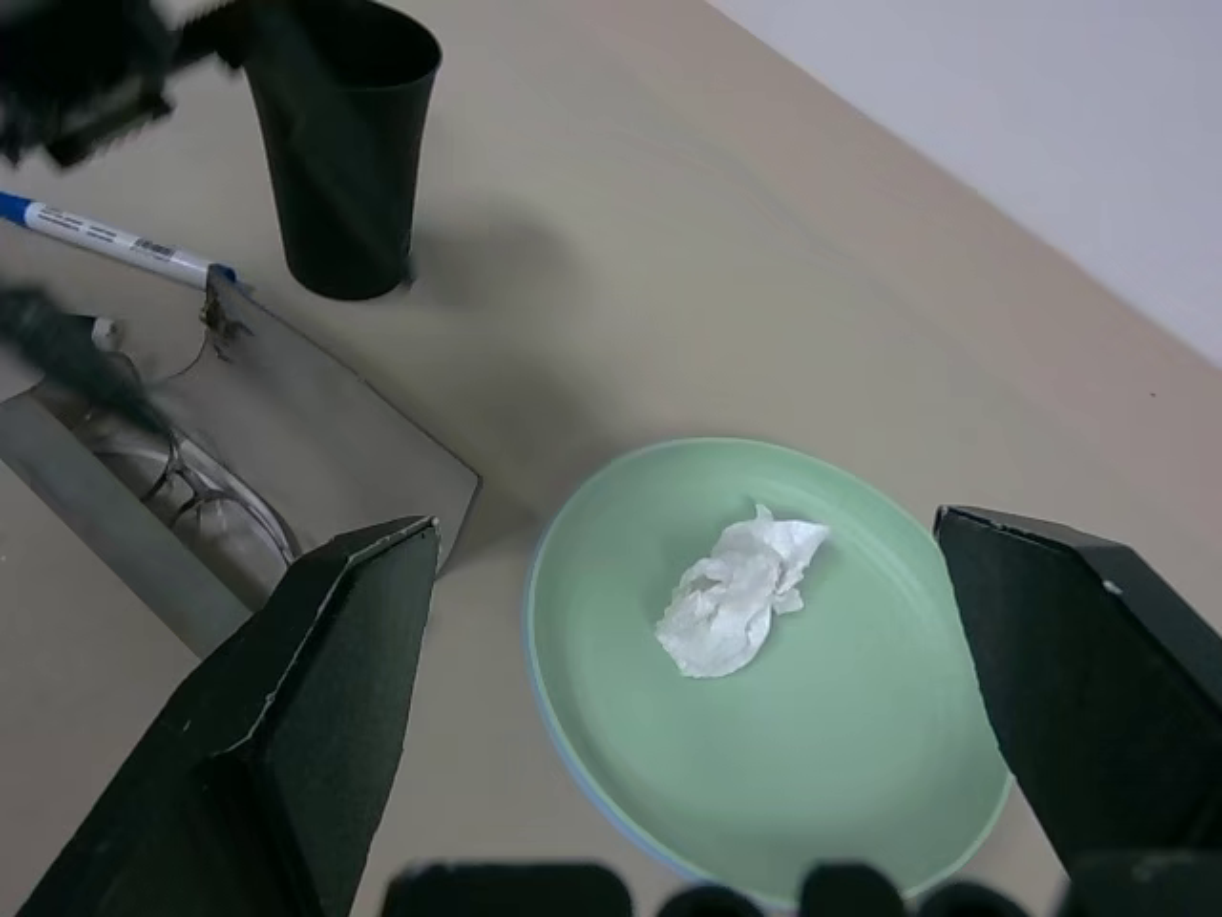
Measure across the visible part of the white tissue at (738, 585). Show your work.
Actual size ≈ 3.3 cm
Edge pixels: (709, 558), (772, 616)
Size in the image = √((772 - 709)² + (616 - 558)²) = 86 px
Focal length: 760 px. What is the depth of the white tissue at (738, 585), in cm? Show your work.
Distance = focal length × actual size / size in the image = 760 × 3.3 / 86 = 29.2 cm
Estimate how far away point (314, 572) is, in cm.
7.8
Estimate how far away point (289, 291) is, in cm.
35.8
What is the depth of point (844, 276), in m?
0.48
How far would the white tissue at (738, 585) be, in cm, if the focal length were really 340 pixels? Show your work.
Distance = focal length × actual size / size in the image = 340 × 3.3 / 86 = 13.0 cm
